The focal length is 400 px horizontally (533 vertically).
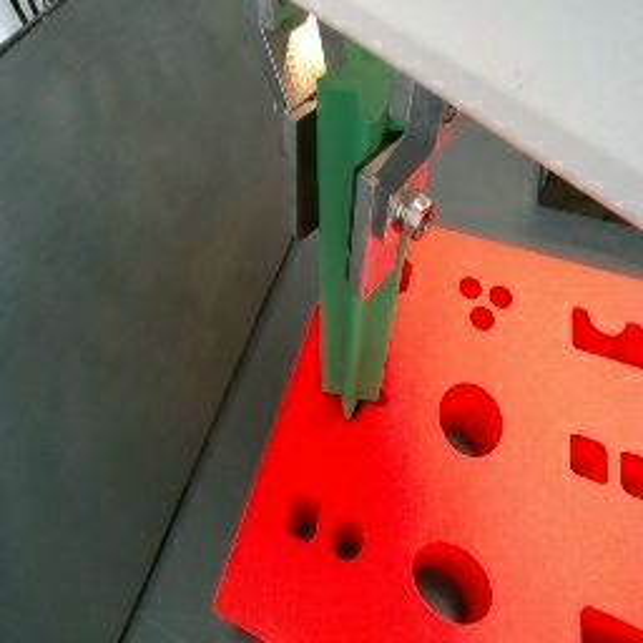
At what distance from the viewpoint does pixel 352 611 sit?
189mm

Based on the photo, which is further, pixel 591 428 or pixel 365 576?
pixel 591 428

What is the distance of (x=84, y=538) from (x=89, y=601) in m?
0.027

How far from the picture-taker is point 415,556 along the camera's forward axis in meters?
0.199

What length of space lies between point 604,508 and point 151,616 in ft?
0.852

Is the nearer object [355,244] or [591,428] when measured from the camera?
[355,244]

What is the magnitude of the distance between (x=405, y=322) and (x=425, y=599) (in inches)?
4.95

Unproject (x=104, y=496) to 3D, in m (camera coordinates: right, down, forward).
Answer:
(-0.127, 0.078, 0.236)

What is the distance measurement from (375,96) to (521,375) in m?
0.182

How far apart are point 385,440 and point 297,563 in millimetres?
70

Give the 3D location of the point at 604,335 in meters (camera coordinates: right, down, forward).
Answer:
(0.184, 0.005, 0.247)

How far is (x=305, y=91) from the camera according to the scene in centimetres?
11.8

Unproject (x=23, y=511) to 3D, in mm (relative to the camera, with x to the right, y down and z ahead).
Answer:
(-156, 75, 209)

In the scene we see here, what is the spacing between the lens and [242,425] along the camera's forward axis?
0.958 feet

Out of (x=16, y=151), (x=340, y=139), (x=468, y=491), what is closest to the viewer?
(x=340, y=139)

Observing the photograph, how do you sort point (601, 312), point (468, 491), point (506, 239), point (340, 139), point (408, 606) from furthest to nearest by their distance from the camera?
point (506, 239), point (601, 312), point (468, 491), point (408, 606), point (340, 139)

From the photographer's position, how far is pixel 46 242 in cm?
23.4

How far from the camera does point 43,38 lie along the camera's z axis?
0.250 m

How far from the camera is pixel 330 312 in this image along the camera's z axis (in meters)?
0.167

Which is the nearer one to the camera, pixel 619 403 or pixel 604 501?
pixel 604 501

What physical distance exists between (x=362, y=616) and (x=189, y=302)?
0.193 m

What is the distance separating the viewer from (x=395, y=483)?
0.705 ft

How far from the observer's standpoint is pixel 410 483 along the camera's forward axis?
21.4 cm
